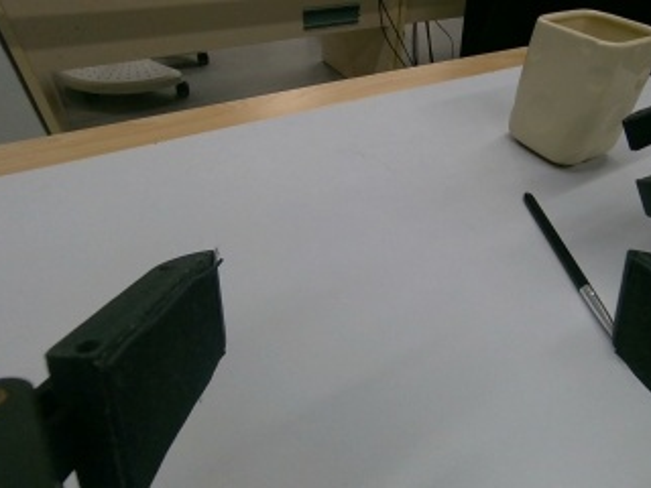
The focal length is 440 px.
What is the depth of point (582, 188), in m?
0.369
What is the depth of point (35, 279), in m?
0.261
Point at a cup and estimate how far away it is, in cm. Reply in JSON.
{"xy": [593, 47], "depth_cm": 32.2}
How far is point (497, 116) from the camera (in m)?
0.459
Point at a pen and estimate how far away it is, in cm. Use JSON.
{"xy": [576, 277], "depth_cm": 28.5}
